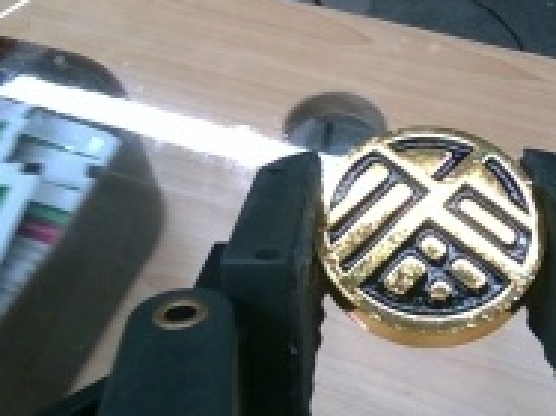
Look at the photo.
The camera sees the spot at pixel [506, 331] at a depth of 252 millimetres.
The spot at pixel [185, 46] appears at a camera distance of 353 millimetres.
Seen from the camera, the spot at pixel [272, 66] lies at a depth of 341 millimetres.
